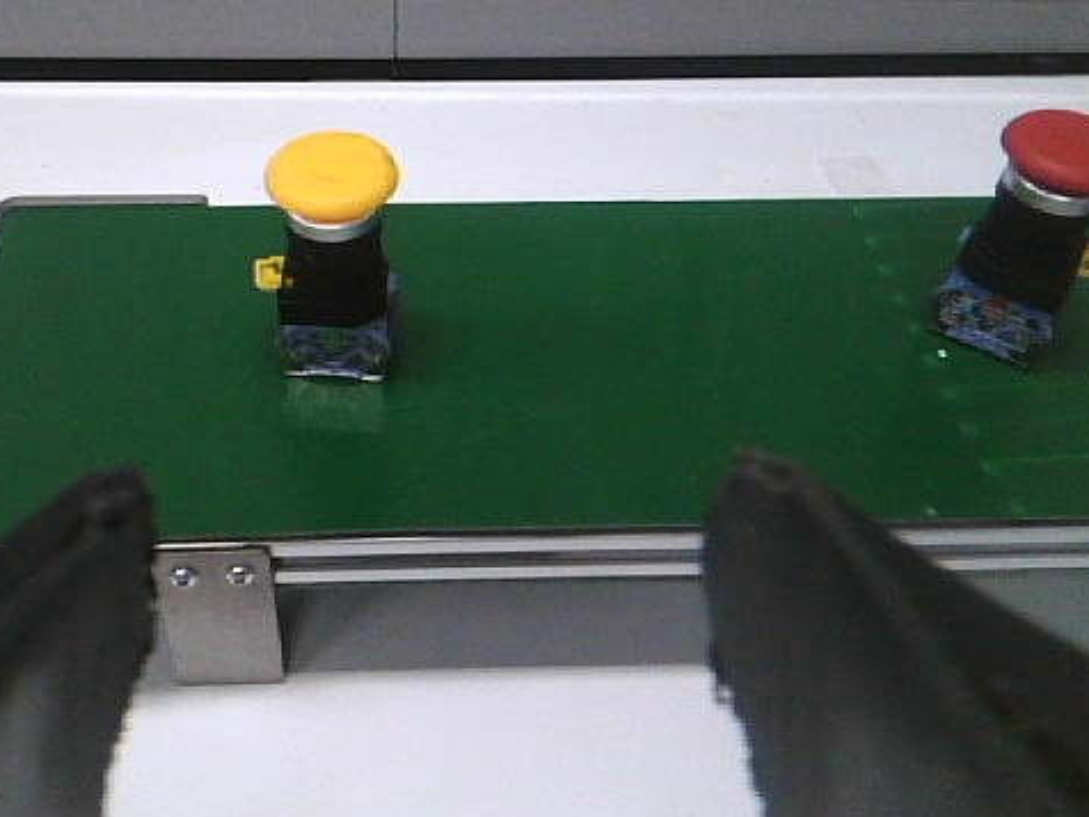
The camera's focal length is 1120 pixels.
1. Would nudging the camera leftward bring the yellow button @ [326, 179] closer to the middle of the view?
Yes.
2. For someone facing the camera, would it be right to tell them the yellow button @ [326, 179] is on their right compared to the red button @ [1069, 152]?
Yes.
3. Pushing it toward the image centre, which direction does the red button @ [1069, 152] go: right or left?
Left.
